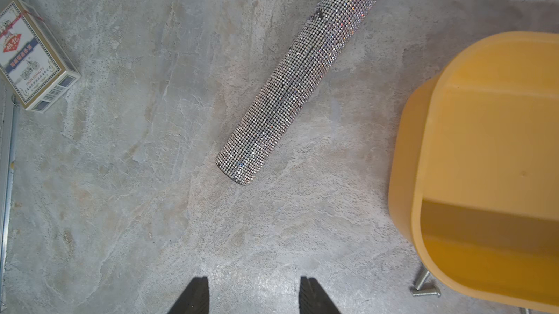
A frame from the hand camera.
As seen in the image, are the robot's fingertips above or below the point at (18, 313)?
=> above
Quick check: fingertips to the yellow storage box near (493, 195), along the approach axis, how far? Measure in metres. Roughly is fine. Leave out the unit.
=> 0.11
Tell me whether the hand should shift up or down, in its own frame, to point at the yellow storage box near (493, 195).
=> down
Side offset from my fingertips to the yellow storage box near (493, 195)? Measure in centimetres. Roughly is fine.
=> right: 21
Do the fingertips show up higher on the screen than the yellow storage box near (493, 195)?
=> no
